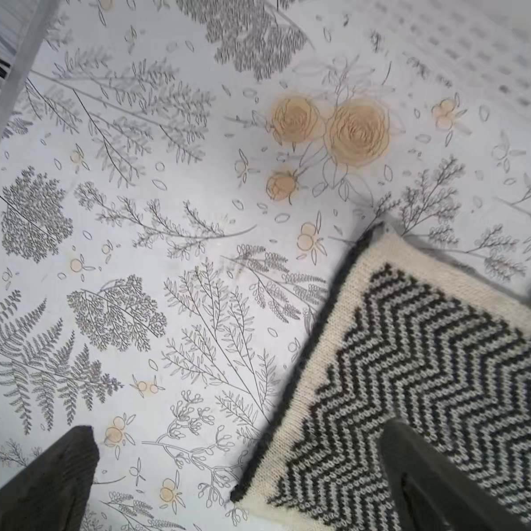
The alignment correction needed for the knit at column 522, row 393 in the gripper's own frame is 18.0 centimeters to the right and 6.2 centimeters down.
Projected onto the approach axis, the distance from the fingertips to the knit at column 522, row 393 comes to 6.9 centimeters.
